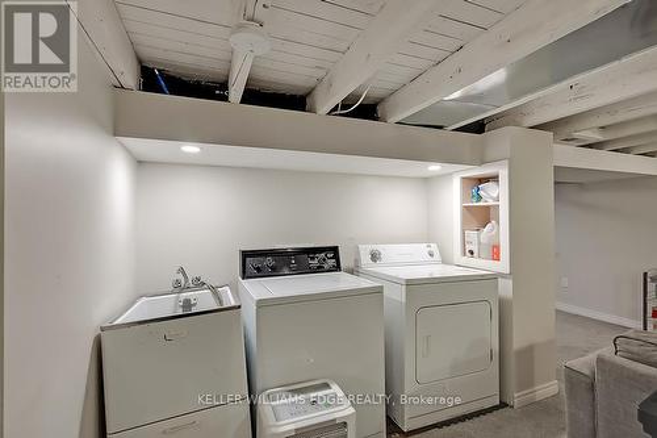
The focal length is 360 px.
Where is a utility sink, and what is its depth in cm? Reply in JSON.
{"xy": [175, 305], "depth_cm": 160.4}
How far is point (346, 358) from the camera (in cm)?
154.4
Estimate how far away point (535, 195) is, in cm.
192.9
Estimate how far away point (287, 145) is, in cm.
159.6
